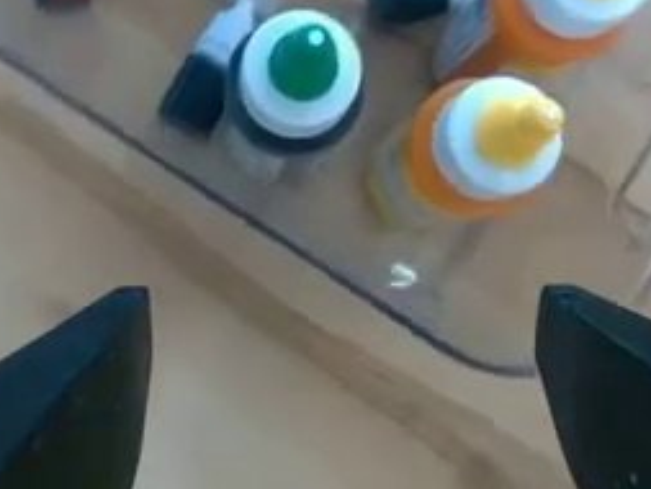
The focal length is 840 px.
**Question:** Ranking the surface at (96, 415) and the surface at (490, 359) by distance from the camera, which comes out farther?
**Answer:** the surface at (490, 359)

**Question:** How much distance lies between the surface at (217, 304) and the surface at (490, 359), point to point (centimetres)?
**Answer:** 9.4 cm

**Question:** Determine the distance from the surface at (122, 1) to the surface at (96, 415). [centimetres]
**Answer:** 22.5 cm

